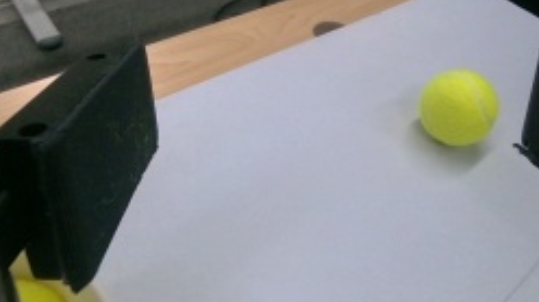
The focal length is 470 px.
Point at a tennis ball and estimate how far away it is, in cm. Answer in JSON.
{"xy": [459, 103], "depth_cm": 38.6}
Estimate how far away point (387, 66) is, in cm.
49.6
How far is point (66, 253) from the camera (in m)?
0.073
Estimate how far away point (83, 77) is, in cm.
8.3
